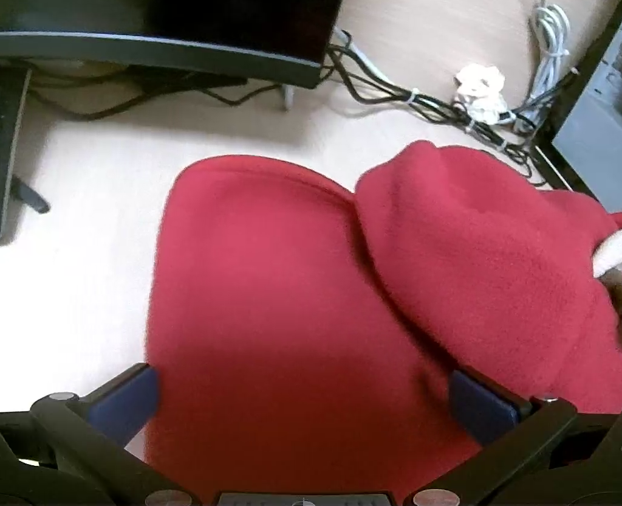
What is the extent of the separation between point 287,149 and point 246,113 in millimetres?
59

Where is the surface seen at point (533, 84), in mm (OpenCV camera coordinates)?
(302, -231, 538)

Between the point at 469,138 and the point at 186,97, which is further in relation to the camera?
the point at 469,138

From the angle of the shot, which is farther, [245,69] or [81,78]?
[81,78]

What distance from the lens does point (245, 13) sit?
0.23m

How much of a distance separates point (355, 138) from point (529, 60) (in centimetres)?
30.7

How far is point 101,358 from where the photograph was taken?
0.642 feet

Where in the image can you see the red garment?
(277,320)

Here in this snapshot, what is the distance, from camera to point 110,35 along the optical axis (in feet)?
0.71

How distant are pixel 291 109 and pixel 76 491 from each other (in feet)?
1.34

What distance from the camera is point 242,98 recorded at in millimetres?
406

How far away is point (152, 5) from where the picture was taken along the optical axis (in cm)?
21.2

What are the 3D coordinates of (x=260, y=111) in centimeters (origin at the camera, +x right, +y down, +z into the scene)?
(-4.5, -13.1, 40.6)

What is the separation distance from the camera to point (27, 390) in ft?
0.56

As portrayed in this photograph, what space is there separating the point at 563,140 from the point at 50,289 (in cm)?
56.7

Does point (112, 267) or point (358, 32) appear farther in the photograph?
point (358, 32)

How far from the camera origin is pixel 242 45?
24.0 centimetres

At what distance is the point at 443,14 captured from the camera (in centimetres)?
46.6
